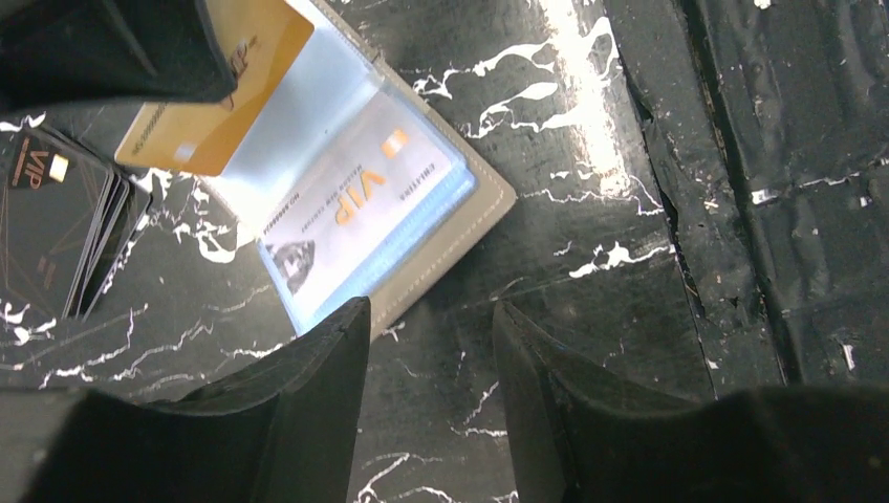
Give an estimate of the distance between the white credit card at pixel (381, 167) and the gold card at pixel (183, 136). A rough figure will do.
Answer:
8 centimetres
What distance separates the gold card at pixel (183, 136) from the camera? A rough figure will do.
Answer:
18 centimetres
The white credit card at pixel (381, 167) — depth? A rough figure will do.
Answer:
18 centimetres
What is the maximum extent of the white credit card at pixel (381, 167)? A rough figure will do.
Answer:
9 centimetres
